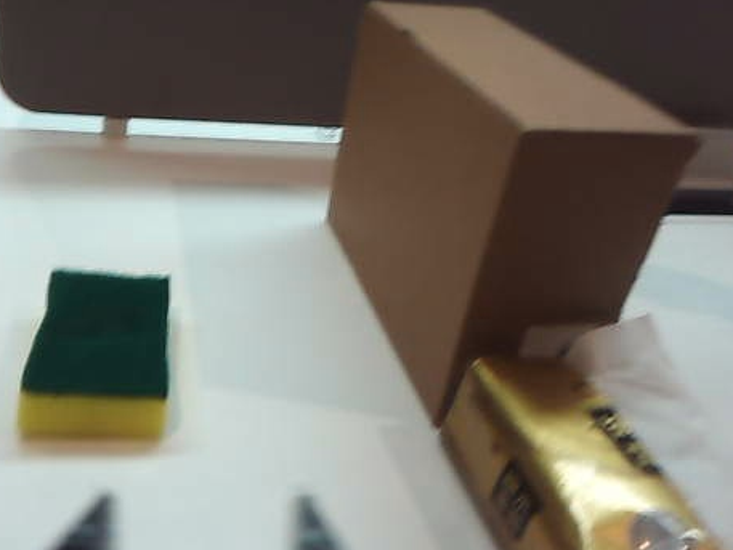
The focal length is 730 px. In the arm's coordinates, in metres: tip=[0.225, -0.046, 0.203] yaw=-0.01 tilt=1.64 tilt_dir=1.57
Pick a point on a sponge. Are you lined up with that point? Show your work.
Sponge: pixel (98, 351)
Where the gripper would land if lowered vertically: below the image
Offset right in the image: about -0.070 m
Offset up in the image: about 0.241 m
Image right, in the arm's axes = (cos(yaw), sin(yaw)) = (cos(-0.01), sin(-0.01)) = (1.000, -0.010)
Image up, in the arm's axes = (-sin(yaw), cos(yaw)) = (0.010, 1.000)
Move = offset right * image right + offset up * image up = -0.070 * (1.000, -0.010) + 0.241 * (0.010, 1.000) = (-0.068, 0.242) m
New position = tip + move = (0.225, -0.046) + (-0.068, 0.242) = (0.157, 0.196) m
Length of the move = sqrt((-0.068)^2 + 0.242^2) = 0.251 m
Lined up (within 0.02 m)? 0.251 >= 0.02, so no
